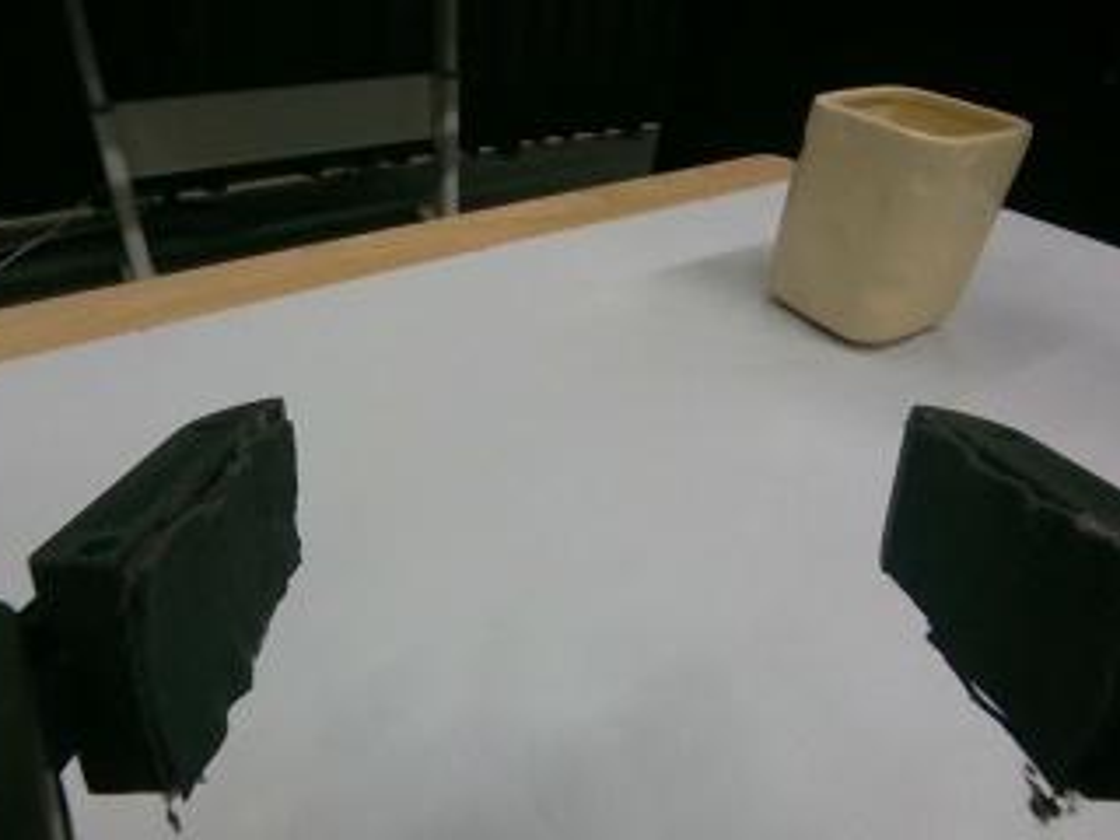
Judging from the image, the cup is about one hundred forty millimetres long.
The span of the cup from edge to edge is ninety-eight millimetres.
